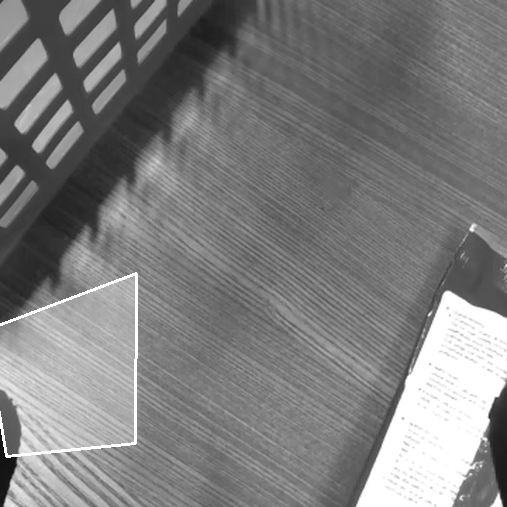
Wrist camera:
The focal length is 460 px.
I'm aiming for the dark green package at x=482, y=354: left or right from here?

right

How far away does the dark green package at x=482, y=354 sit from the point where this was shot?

261mm

